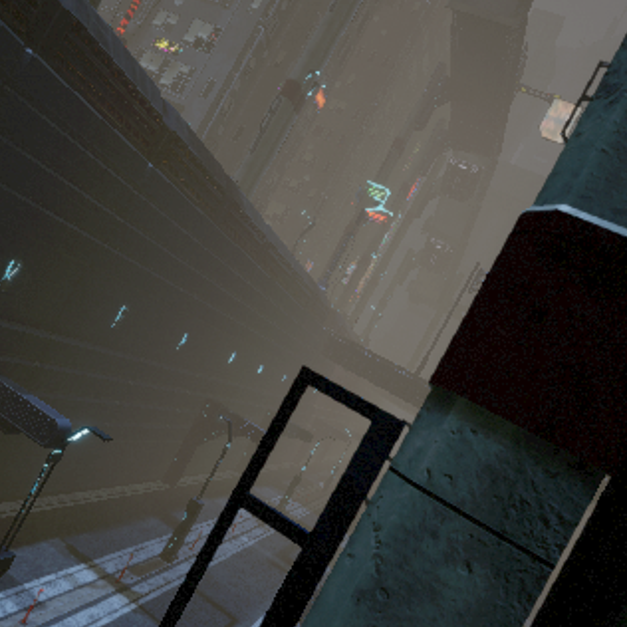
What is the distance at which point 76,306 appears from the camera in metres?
19.0

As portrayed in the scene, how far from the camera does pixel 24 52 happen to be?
1314cm

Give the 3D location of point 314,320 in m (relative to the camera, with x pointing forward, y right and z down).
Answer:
(43.96, -0.18, 0.53)

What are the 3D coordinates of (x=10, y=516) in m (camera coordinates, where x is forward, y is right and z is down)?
(19.40, -9.79, 6.55)

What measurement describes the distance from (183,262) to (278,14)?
80.1ft

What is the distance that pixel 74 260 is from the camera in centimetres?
1795

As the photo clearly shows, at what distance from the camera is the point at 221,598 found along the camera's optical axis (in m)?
22.6

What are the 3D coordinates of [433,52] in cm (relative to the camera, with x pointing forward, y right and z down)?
(7952, 1403, -3158)

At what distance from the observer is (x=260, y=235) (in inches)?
1191

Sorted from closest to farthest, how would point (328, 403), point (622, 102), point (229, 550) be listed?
1. point (622, 102)
2. point (229, 550)
3. point (328, 403)

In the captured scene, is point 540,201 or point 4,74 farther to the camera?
point 4,74

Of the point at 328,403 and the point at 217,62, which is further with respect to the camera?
the point at 328,403

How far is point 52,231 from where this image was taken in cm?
1622

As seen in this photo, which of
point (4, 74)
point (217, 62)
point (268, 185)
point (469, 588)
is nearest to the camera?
point (469, 588)

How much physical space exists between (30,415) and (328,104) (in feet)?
182

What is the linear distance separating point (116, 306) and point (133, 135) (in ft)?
19.3

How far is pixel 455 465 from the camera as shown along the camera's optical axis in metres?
3.34

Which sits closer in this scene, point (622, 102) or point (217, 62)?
point (622, 102)

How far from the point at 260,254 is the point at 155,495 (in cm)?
1259

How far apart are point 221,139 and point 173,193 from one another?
25129 mm

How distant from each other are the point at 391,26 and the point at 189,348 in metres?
48.9

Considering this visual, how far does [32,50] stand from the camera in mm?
13668

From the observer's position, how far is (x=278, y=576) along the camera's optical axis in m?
28.2
